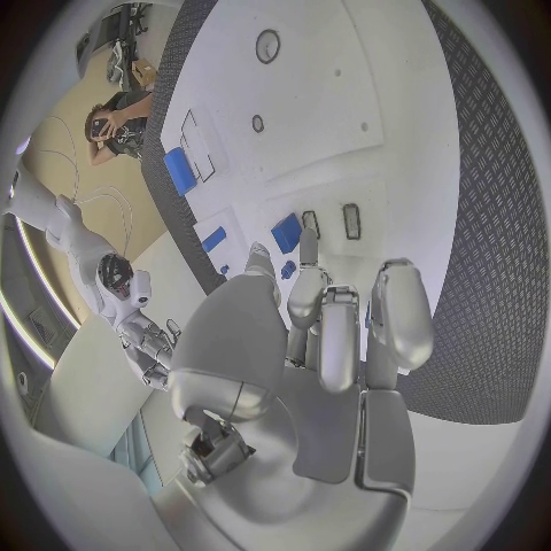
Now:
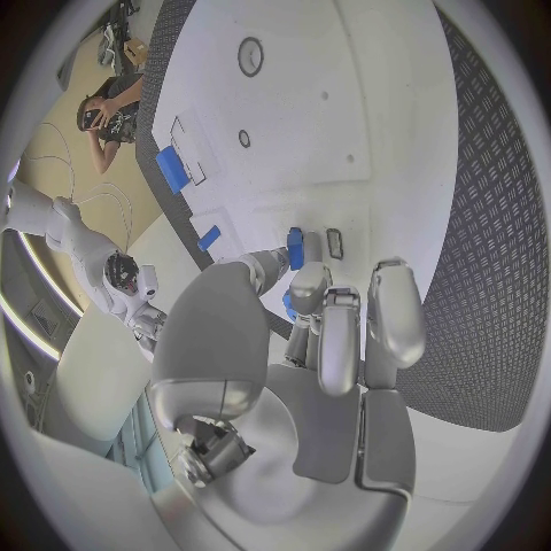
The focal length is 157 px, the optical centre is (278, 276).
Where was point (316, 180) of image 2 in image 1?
[331, 154]
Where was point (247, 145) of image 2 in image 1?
[260, 129]
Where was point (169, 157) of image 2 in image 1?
[176, 158]
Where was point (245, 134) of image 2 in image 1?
[258, 119]
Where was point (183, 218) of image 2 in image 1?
[186, 229]
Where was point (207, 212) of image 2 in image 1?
[212, 215]
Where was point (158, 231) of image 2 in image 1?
[160, 250]
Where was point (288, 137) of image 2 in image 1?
[303, 114]
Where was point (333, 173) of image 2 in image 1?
[348, 144]
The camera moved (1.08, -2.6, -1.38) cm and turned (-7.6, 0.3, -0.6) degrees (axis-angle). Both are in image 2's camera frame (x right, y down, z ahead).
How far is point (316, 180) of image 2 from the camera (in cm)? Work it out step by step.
In image 1: (331, 154)
Lens distortion: too large to triangulate
Depth ≈ 9.5 cm
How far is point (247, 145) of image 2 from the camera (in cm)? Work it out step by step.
In image 1: (260, 129)
Lens distortion: too large to triangulate
Depth ≈ 10.8 cm
